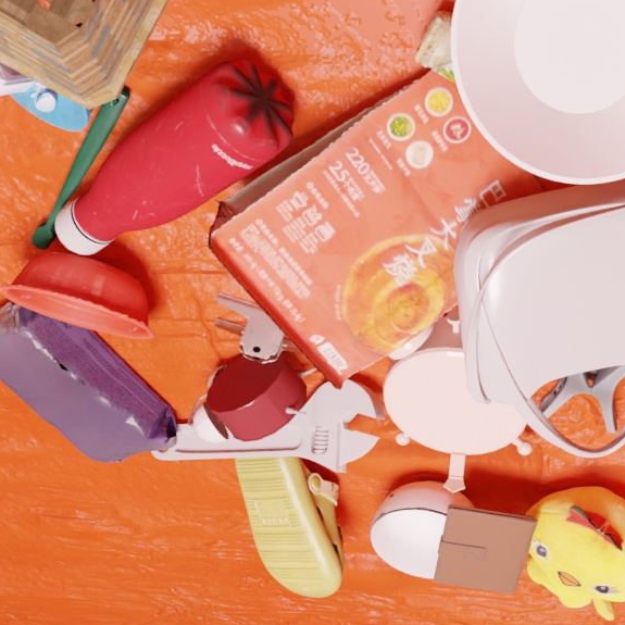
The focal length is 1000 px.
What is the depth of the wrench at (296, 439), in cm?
97.0
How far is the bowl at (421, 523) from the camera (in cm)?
101.9
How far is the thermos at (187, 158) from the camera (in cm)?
76.6
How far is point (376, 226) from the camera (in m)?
0.71
